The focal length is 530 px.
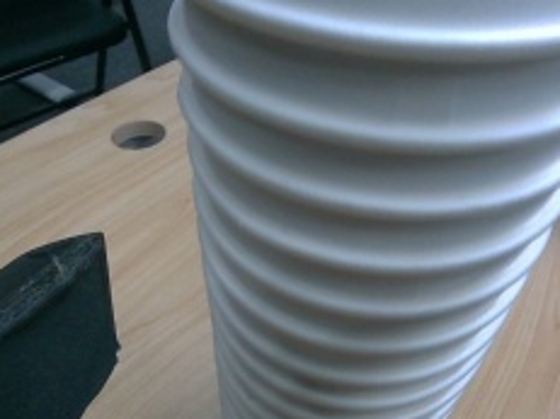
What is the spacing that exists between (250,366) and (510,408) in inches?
8.55

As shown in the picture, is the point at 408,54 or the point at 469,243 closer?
the point at 408,54

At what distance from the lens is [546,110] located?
77mm

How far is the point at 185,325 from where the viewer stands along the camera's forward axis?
0.338m

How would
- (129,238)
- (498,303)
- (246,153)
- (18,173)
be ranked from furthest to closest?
(18,173) > (129,238) > (498,303) > (246,153)

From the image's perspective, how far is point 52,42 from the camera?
3.604 feet

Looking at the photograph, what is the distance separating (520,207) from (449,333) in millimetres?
37

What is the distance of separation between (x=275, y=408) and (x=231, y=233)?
6.1 centimetres

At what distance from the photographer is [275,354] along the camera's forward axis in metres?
0.127

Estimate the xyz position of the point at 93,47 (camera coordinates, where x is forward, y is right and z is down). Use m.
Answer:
(1.138, -0.385, -0.336)

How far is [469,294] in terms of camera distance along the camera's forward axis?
4.10 inches

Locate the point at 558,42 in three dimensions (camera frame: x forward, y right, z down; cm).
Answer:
(6.9, 3.7, -2.2)

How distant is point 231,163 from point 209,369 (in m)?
0.245

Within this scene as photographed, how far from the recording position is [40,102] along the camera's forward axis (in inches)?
67.78

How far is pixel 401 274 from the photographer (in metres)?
0.095

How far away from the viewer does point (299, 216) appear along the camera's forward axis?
3.66 inches

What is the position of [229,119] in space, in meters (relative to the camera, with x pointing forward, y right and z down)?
(0.091, -0.008, -0.015)

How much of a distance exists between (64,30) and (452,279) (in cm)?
121.3

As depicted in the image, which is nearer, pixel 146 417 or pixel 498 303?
pixel 498 303

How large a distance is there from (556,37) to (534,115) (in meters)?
0.012

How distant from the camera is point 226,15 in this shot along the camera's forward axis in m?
0.076

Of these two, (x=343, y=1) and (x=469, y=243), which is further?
(x=469, y=243)

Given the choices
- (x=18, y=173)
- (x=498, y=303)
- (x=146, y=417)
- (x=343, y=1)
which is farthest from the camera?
(x=18, y=173)
